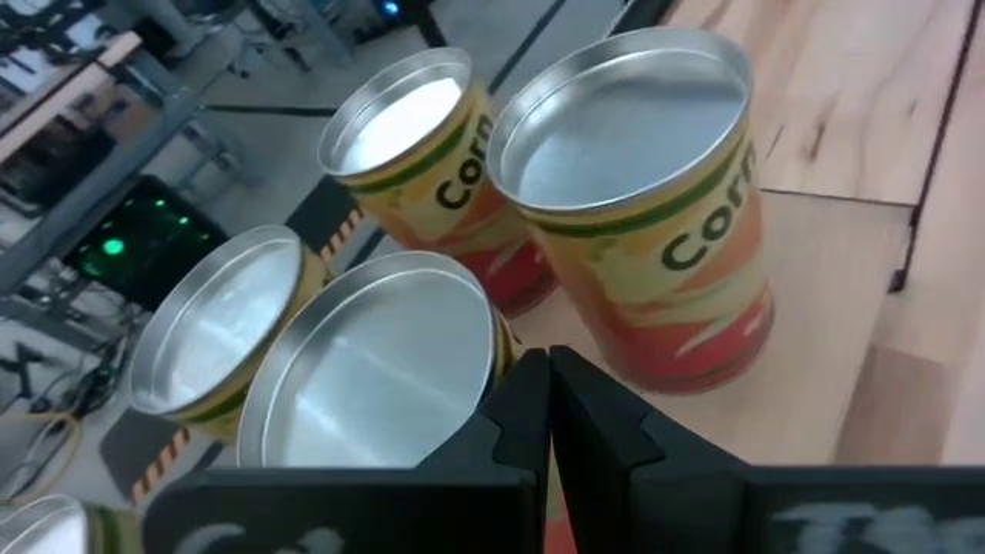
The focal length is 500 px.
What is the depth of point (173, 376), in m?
0.148
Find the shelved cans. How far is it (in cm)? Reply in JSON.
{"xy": [647, 216], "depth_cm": 11.2}
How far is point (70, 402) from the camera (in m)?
2.181
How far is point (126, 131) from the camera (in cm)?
251.1
